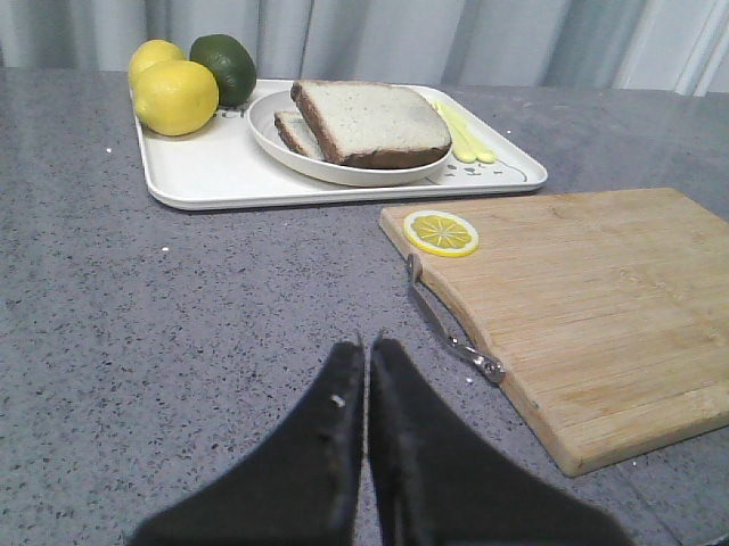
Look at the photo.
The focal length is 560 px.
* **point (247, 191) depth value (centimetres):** 45.7
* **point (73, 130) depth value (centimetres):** 50.7
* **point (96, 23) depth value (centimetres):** 63.7
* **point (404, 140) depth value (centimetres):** 50.0
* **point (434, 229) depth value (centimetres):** 41.7
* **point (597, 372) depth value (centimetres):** 31.7
